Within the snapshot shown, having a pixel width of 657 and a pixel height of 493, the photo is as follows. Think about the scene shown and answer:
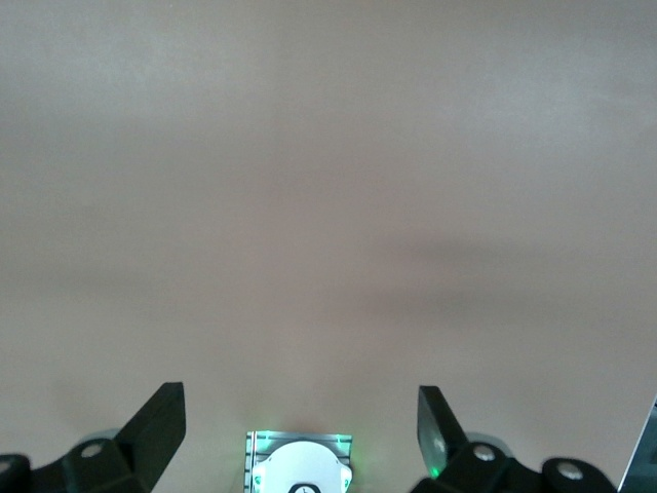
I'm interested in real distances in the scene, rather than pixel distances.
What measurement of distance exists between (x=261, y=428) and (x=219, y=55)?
626 millimetres

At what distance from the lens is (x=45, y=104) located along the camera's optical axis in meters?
0.550

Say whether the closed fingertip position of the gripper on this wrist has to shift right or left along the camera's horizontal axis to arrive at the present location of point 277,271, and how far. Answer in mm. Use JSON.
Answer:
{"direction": "left", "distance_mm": 75}

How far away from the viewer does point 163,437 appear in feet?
0.431

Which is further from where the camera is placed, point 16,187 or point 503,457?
point 16,187

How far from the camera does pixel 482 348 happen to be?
70.4 cm

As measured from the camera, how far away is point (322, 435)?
74.0 centimetres

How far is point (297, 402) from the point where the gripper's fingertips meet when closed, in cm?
59.5

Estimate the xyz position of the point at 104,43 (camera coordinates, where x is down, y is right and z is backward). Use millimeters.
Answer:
(-277, -307, -532)

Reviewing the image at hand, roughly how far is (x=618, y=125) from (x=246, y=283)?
630mm

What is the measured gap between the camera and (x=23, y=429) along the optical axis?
27.53 inches

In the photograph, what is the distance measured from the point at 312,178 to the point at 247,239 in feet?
0.458

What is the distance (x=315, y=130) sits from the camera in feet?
1.908

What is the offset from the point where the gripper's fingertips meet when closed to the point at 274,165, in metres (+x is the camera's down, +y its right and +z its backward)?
(-0.182, -0.073, -0.429)

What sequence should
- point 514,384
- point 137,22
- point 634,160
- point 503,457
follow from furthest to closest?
1. point 514,384
2. point 634,160
3. point 137,22
4. point 503,457

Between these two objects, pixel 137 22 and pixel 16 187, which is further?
pixel 16 187

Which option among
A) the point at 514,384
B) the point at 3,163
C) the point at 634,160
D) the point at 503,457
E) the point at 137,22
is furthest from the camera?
the point at 514,384

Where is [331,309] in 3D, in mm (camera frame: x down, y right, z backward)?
(103, 0, -666)

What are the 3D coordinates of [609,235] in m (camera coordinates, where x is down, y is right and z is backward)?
(-0.021, 0.464, -0.656)

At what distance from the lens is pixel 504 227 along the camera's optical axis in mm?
641

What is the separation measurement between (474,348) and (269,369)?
36.4cm

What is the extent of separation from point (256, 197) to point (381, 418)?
18.26 inches

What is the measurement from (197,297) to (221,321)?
0.187 feet

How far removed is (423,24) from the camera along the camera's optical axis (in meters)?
0.548

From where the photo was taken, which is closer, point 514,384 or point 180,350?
point 180,350

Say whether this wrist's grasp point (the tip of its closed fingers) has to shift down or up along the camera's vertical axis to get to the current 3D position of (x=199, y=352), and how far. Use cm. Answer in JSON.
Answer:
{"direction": "down", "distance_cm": 11.9}

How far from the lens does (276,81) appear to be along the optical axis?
55.9cm
